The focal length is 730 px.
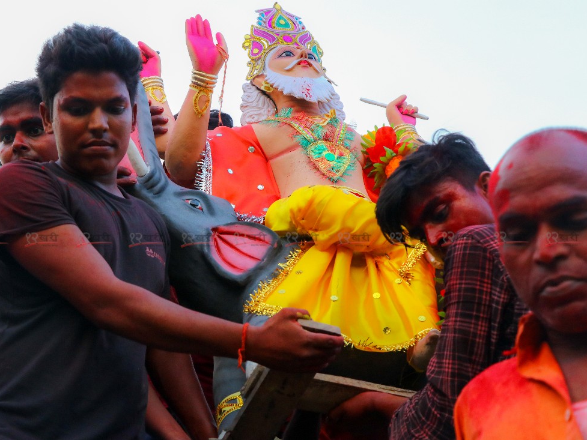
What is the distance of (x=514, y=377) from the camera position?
1219mm

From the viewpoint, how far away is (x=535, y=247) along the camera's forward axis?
3.79 feet

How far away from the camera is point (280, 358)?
149 centimetres

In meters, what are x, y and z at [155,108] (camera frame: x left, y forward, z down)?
(0.62, 3.30, -0.50)

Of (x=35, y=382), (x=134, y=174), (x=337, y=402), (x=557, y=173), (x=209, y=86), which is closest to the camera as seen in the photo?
(x=557, y=173)

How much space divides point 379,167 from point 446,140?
100 cm

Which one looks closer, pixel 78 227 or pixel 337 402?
pixel 78 227

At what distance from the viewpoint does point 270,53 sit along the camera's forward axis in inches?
153

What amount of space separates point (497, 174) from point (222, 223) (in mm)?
1452

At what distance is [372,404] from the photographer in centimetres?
201

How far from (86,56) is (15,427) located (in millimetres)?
903

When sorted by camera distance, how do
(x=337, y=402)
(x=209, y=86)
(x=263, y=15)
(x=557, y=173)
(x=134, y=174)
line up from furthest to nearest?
1. (x=263, y=15)
2. (x=209, y=86)
3. (x=134, y=174)
4. (x=337, y=402)
5. (x=557, y=173)

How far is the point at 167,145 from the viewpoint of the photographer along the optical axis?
3234 millimetres

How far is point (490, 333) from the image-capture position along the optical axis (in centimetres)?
146

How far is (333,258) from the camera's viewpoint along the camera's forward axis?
97.3 inches

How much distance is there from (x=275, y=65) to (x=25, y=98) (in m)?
1.73

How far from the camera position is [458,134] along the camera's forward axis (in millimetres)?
2241

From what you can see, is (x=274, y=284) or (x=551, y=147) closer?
(x=551, y=147)

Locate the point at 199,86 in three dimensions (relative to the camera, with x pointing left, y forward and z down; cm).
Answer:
(41, 316, -58)

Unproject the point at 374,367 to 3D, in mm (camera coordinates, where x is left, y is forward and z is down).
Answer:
(-250, 2263, 456)

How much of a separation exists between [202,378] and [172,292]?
374 mm

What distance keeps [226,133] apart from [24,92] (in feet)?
4.23

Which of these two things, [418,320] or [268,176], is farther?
[268,176]
